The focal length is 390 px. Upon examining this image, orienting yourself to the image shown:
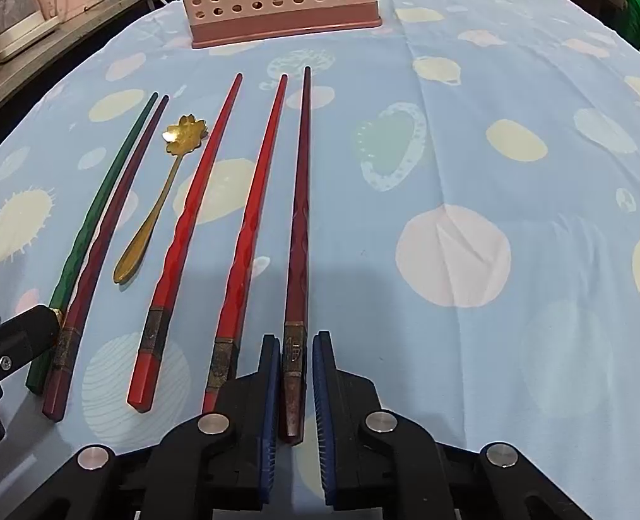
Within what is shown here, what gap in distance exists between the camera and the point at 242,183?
0.614 ft

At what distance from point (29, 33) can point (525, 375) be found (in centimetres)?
84.2

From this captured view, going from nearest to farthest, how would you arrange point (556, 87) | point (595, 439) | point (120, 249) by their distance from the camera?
point (595, 439)
point (120, 249)
point (556, 87)

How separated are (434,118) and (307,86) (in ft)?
0.294

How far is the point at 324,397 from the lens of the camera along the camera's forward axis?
0.087 meters

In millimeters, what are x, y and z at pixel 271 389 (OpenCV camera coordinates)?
(-11, 31, 90)

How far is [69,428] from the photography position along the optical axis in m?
0.117

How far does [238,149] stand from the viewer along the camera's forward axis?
20.7cm

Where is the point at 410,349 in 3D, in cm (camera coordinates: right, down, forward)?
(3.0, 2.9, 12.5)

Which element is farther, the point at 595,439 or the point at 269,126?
the point at 269,126

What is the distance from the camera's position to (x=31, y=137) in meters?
0.283

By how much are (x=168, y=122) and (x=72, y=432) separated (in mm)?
204

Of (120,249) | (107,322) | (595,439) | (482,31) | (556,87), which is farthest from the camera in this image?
(482,31)

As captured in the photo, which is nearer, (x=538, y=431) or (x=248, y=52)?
(x=538, y=431)

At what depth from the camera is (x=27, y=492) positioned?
0.323ft

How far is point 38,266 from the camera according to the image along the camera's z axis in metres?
0.173

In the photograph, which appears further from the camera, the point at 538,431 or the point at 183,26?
the point at 183,26

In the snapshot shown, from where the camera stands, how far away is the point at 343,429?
75 mm

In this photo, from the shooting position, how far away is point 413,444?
0.068m

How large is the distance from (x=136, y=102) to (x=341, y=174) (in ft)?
0.666

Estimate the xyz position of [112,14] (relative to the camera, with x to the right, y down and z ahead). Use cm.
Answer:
(-34.8, -41.8, 50.0)

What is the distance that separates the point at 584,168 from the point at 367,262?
130 millimetres

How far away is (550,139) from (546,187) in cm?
4.2
